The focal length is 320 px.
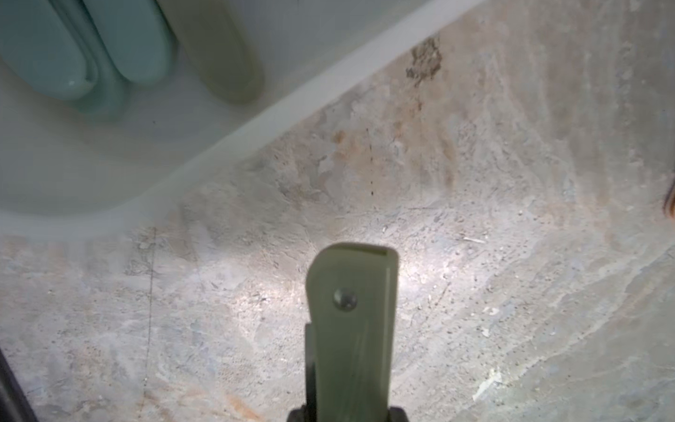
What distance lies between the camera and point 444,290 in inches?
6.45

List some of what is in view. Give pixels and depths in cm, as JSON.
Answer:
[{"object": "folded olive fruit knife", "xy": [350, 322], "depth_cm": 8.0}, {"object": "storage box", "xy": [20, 165], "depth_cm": 13.6}]

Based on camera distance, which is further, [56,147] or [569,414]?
[569,414]

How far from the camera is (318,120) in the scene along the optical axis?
0.140 m

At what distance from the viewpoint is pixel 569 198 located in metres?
0.158

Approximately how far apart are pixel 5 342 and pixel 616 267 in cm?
31.5

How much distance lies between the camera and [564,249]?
16.4 centimetres

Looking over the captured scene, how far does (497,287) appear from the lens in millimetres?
166

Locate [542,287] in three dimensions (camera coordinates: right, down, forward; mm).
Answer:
(112, 40, 168)

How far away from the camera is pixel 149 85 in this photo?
13.0 cm

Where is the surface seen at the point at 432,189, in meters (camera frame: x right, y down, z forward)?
(0.045, -0.009, 0.152)

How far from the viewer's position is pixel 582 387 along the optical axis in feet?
0.609

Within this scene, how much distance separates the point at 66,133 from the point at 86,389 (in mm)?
120

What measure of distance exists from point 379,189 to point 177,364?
0.134 m

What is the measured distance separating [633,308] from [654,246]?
0.036 m

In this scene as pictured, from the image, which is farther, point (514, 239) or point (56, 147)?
point (514, 239)

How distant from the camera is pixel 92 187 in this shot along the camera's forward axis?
0.140 m

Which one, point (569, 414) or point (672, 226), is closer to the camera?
point (672, 226)
